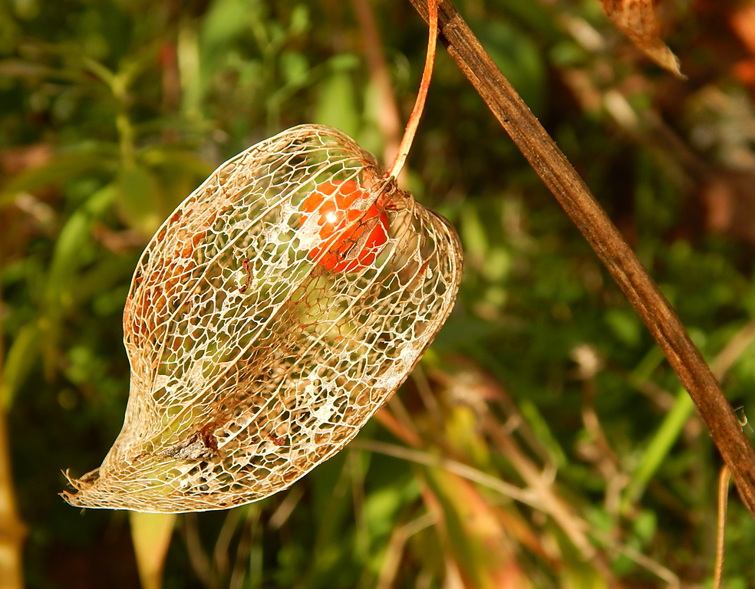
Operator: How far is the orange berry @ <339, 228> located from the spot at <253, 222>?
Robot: 11 millimeters
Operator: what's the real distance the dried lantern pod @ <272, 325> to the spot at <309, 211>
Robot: 16 millimeters
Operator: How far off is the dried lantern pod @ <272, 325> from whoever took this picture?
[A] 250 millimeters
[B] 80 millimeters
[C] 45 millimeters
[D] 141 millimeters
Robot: [D]
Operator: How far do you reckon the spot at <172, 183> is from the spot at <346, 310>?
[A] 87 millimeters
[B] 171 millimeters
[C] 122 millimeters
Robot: [A]
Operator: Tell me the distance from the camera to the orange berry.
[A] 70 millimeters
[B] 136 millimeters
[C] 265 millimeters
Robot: [B]
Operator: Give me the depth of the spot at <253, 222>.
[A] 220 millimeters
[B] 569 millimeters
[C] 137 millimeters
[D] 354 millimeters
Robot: [C]
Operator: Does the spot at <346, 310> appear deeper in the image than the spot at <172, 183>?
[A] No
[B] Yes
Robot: [A]
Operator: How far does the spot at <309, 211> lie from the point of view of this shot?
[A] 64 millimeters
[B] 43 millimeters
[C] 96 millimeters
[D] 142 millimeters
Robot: [D]
